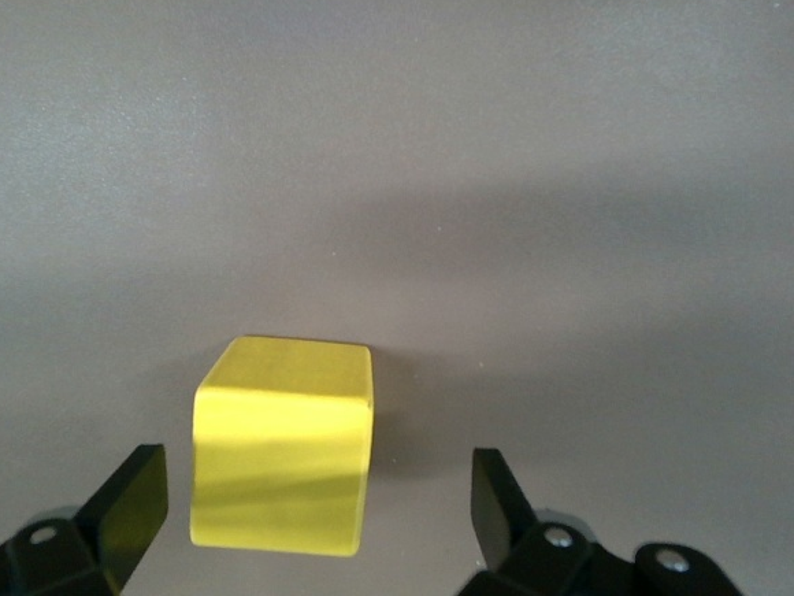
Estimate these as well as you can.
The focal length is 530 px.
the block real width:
5 cm.
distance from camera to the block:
15 cm.
